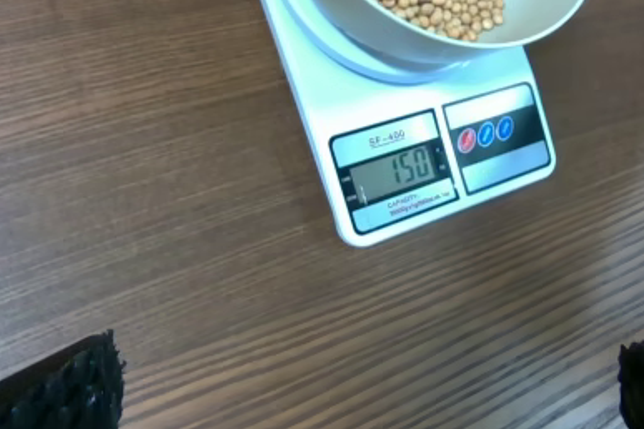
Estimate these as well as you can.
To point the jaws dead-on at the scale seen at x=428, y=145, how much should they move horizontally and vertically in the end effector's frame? It's 2.5 centimeters to the right and 4.8 centimeters down in the gripper's frame.
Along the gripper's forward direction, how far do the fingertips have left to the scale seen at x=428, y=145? Roughly 21.6 centimeters.
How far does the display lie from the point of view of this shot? It's roughly 30.2 centimeters from the lens.
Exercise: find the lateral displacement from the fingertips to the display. Best guess: 0.8 centimeters to the right.
